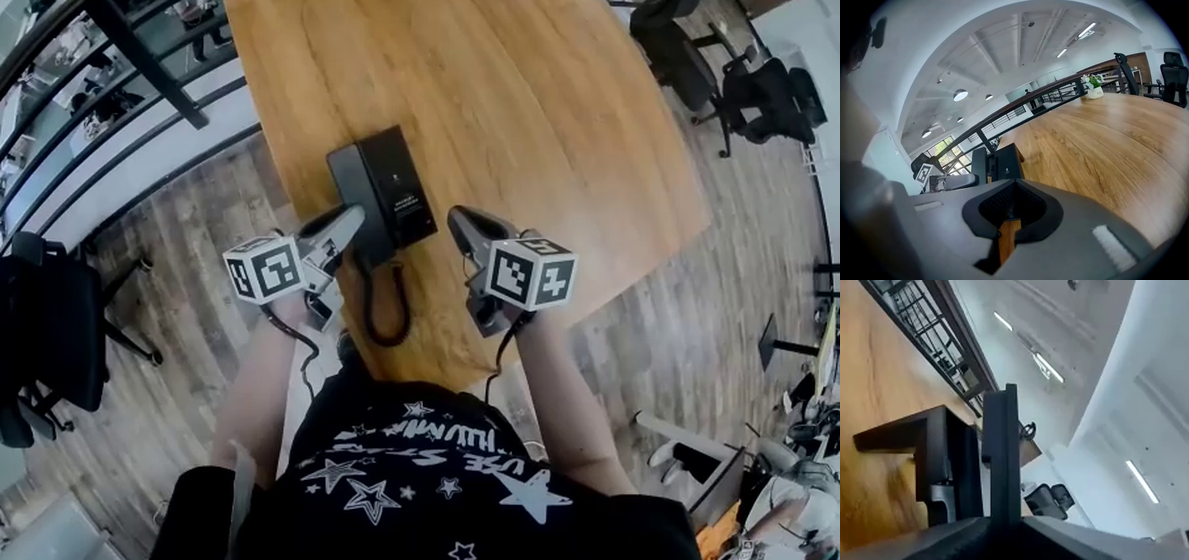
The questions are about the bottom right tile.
1. depth from camera for pixel [1089, 385]
2.53 m
2. depth from camera for the thin upright strip located at [1001, 473]
0.11 m
3. depth from camera for pixel [1142, 352]
2.41 m
4. depth from camera for pixel [915, 304]
4.11 m
